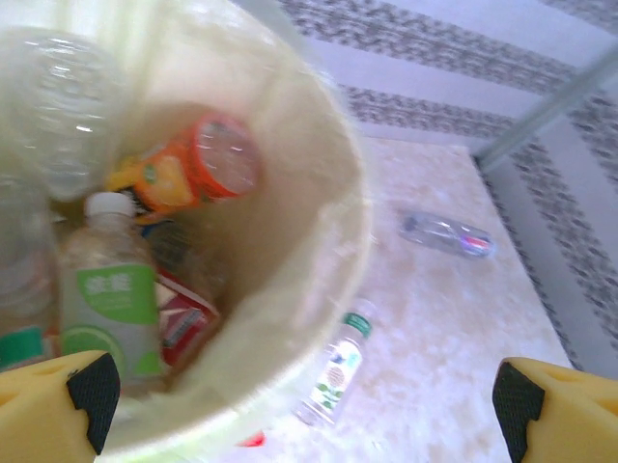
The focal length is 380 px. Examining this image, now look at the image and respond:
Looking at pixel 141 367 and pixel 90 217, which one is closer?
pixel 141 367

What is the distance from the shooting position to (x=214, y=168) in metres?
0.27

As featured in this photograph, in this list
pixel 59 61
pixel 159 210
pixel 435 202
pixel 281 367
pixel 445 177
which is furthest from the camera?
pixel 445 177

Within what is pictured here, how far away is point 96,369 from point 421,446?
0.50 metres

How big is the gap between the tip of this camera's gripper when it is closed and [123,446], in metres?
0.07

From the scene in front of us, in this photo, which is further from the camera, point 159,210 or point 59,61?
point 159,210

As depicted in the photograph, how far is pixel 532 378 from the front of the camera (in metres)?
0.08

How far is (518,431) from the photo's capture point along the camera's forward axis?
8.5 centimetres

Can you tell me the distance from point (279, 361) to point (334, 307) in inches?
1.41

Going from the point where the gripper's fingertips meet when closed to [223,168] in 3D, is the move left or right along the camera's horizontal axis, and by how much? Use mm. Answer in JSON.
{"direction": "left", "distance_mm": 57}

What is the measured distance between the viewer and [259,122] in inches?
11.15

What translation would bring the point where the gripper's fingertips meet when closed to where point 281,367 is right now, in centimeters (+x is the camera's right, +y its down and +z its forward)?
(-0.9, 1.7, 5.4)

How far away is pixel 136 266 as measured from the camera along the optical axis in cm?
25.8

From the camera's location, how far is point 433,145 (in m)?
0.79

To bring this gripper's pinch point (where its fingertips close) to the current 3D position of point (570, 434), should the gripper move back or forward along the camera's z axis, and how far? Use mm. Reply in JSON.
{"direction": "back", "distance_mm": 25}

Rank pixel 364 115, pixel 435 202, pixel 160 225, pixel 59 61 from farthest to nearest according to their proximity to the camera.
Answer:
pixel 435 202, pixel 364 115, pixel 160 225, pixel 59 61

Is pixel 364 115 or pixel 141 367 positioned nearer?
pixel 141 367

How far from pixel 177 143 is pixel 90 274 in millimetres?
107

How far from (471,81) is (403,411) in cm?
54.0

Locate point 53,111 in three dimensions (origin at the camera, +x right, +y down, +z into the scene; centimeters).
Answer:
(-18.5, -9.2, 27.9)

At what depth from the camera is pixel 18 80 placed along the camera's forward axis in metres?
0.25

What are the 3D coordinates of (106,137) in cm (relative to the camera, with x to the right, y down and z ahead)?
(-16.2, -8.0, 31.2)

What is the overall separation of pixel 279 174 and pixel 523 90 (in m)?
0.63

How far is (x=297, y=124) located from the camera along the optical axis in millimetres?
256

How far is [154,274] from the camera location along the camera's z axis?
0.900ft

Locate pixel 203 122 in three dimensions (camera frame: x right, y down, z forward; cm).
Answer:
(-7.1, -8.0, 27.2)

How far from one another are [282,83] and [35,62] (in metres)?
0.16
